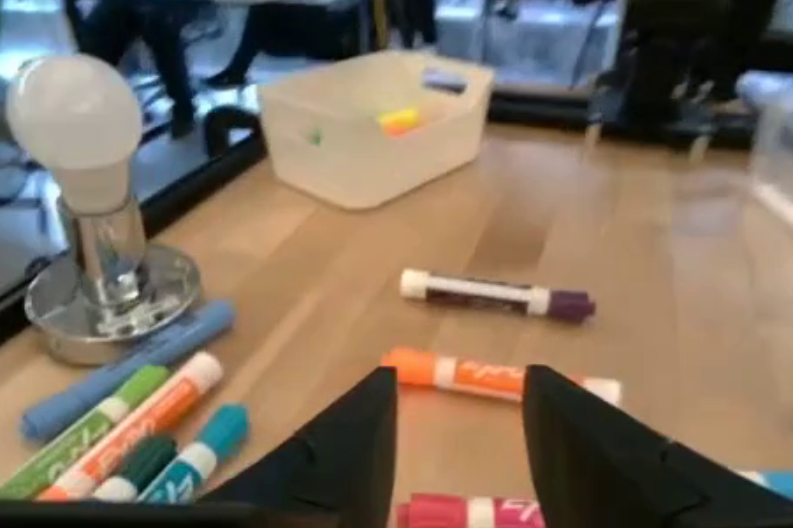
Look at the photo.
(1) My fingers vs the green marker at column 64, row 449: how far apart, left to right?
A) 16 centimeters to the right
B) 16 centimeters to the left
Solution: B)
(2) distance from fingertips to the white bin at column 357, row 166?
A) 4 centimeters
B) 8 centimeters
C) 17 centimeters
D) 36 centimeters
Solution: D)
(3) What about the orange highlighter at column 428, row 368, within 10 centimeters of the jaw tips?
A) No
B) Yes
Solution: A)
